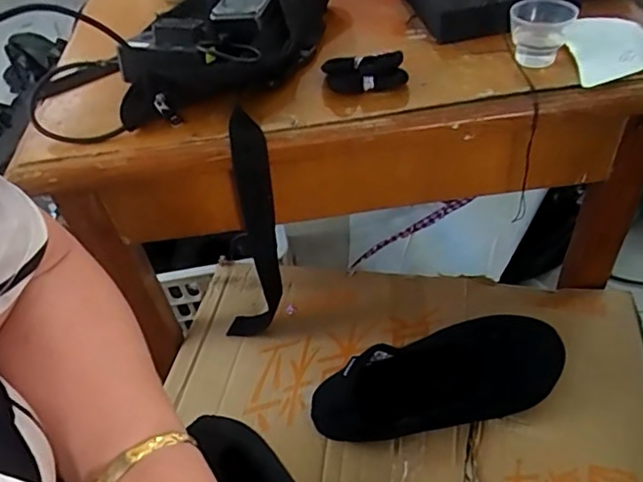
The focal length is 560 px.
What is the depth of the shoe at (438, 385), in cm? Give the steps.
Edges: (311, 403), (565, 352)
Physical size across the view ≈ 27.2 cm
Size in the image = √((565 − 311)² + (403 − 352)²) = 259 px
Depth = focal length × physical size ÷ size in the image = 560 × 27.2 ÷ 259 = 58.8 cm
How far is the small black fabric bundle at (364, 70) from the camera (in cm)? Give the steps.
Edges: (325, 80), (406, 71)
Physical size across the view ≈ 7.4 cm
Size in the image = √((406 − 325)² + (80 − 71)²) = 81 px
Depth = focal length × physical size ÷ size in the image = 560 × 7.4 ÷ 81 = 51.2 cm
